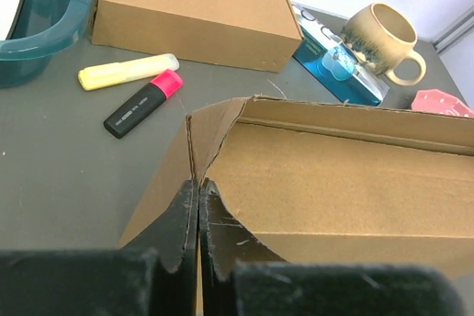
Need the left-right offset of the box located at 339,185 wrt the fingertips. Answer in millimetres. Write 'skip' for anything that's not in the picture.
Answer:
Taken left-right from the claw, the box located at 339,185 is located 74 millimeters right.
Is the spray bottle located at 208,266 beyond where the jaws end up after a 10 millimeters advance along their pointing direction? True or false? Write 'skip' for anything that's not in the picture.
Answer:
skip
